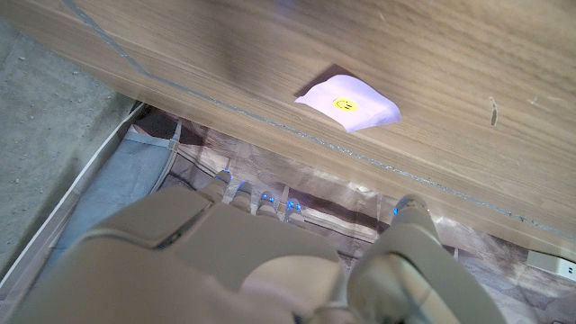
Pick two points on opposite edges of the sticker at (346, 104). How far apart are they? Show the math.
Real size ≈ 2.3 cm
Edge pixels: (333, 103), (357, 106)
Size in the image = √((357 − 333)² + (106 − 103)²) = 24 px
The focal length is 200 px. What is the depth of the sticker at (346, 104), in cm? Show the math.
Distance = focal length × real size ÷ size in the image = 200 × 2.3 ÷ 24 = 19.2 cm
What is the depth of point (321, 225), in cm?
53.7
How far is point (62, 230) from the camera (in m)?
0.470
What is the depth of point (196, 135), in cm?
58.1
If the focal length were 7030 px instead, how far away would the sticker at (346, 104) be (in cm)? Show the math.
Distance = focal length × real size ÷ size in the image = 7030 × 2.3 ÷ 24 = 673.7 cm
